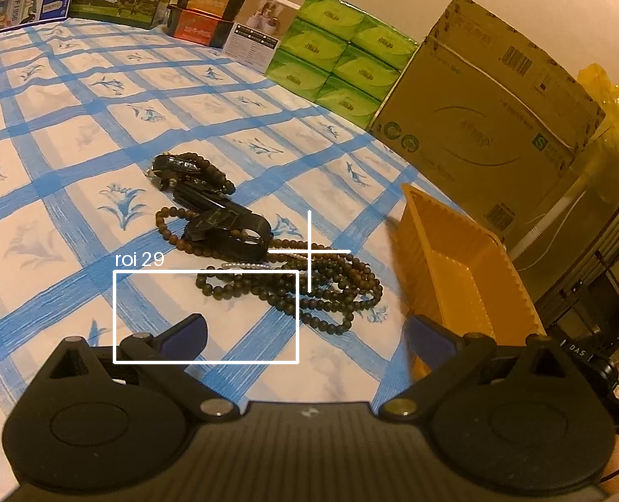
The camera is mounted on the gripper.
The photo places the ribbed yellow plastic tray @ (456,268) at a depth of 44.3 cm.
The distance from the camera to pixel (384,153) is 61.3 cm.
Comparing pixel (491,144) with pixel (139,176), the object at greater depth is pixel (491,144).
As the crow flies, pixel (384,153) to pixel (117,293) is 56.2 cm.
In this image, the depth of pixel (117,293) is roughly 19.2 cm.
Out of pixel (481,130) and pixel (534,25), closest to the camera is pixel (481,130).
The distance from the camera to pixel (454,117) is 55.0 cm.
